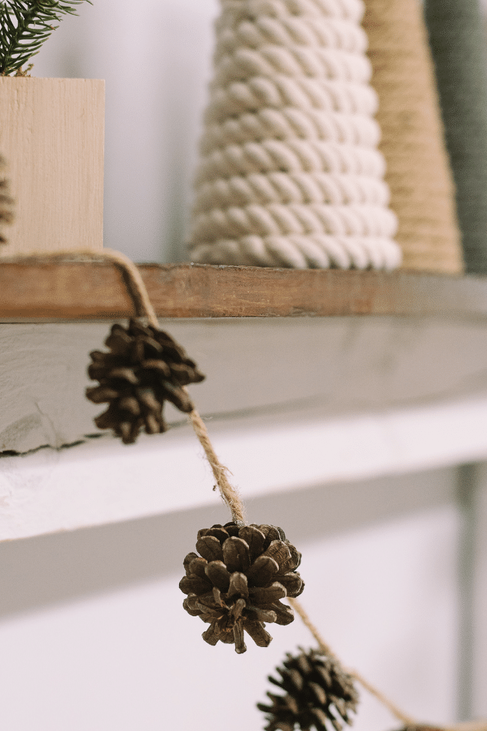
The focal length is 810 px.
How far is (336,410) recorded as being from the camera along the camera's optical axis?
2.01 ft

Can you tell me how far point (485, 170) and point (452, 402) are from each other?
20 centimetres

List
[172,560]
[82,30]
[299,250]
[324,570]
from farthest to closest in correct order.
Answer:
[324,570] > [172,560] > [82,30] > [299,250]

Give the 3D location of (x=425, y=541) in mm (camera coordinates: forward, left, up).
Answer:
(874, -197, -191)

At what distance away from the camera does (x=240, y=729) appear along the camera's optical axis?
0.69 metres

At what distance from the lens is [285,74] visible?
1.50ft

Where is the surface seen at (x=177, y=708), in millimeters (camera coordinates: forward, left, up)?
(648, 54, -278)

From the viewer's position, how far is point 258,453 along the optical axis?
554 millimetres

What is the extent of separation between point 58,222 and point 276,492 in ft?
1.05

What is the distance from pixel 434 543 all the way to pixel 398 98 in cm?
52

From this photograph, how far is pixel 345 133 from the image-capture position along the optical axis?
464mm

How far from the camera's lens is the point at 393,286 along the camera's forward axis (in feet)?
1.56

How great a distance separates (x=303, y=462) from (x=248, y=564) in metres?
0.25

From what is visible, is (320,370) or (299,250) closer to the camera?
(299,250)

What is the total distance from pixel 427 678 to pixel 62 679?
0.47 meters

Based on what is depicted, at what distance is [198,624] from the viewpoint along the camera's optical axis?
647 mm

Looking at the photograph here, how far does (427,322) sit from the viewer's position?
693 millimetres

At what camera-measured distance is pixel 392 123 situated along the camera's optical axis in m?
0.55

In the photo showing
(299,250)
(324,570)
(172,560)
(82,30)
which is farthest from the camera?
(324,570)

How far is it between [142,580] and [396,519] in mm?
321

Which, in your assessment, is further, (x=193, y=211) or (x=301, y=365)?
(x=301, y=365)

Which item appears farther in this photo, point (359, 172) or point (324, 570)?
point (324, 570)

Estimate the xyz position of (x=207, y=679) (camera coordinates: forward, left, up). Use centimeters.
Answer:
(67, 3, -26)
